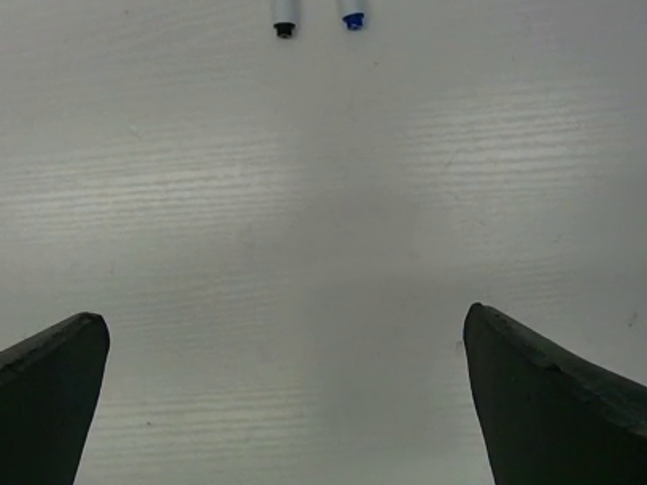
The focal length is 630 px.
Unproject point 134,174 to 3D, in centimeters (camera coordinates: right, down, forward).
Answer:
(-8.9, -3.2, 29.4)

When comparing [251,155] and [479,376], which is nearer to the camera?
[479,376]

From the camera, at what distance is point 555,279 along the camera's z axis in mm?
276

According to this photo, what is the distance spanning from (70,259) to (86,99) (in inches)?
3.04

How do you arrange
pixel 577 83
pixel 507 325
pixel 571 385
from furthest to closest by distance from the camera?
pixel 577 83 → pixel 507 325 → pixel 571 385

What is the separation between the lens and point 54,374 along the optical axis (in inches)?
4.61

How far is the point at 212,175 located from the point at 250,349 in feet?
0.27

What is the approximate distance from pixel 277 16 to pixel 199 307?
0.14 m

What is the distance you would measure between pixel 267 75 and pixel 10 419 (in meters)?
0.21

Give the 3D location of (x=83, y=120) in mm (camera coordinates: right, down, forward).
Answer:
(-114, -58, 295)

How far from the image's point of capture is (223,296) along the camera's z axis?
29.3 centimetres

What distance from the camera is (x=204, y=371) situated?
0.974 ft

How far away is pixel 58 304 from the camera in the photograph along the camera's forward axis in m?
0.30

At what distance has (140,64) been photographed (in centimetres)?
29.0

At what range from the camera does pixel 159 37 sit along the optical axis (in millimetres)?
288

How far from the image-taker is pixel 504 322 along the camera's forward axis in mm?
132

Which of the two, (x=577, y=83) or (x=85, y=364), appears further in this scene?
(x=577, y=83)

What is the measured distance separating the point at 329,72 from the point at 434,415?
6.37 inches

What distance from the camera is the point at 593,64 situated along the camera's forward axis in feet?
0.88

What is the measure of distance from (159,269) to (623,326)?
0.690 ft

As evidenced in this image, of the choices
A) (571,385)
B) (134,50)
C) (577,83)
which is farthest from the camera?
(134,50)

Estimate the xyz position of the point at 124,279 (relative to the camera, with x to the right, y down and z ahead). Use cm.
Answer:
(-9.5, 1.8, 29.8)
